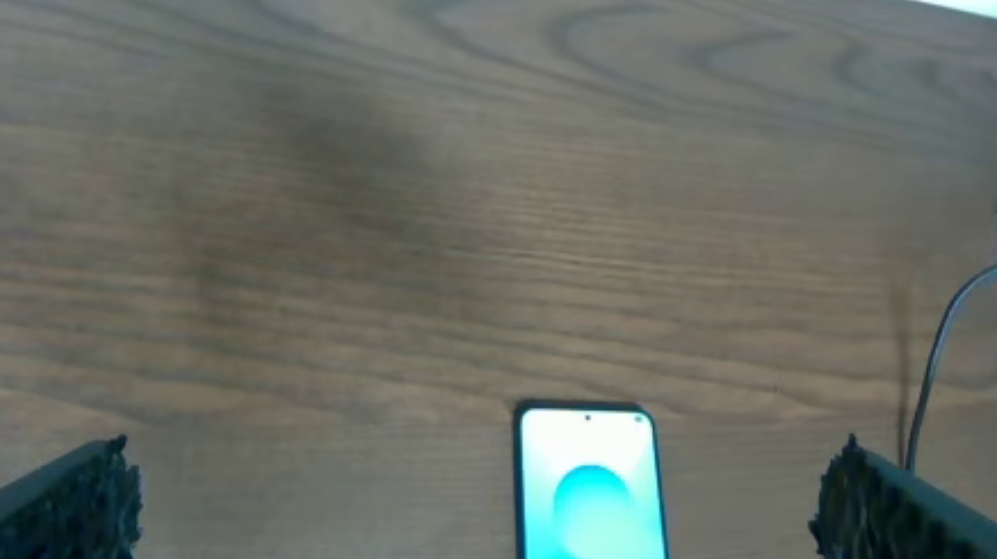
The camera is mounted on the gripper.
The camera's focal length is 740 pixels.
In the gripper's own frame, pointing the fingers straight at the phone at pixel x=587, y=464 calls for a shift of 2.0 in right and 7.7 in down.
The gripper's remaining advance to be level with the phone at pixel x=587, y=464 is 8.1 in.
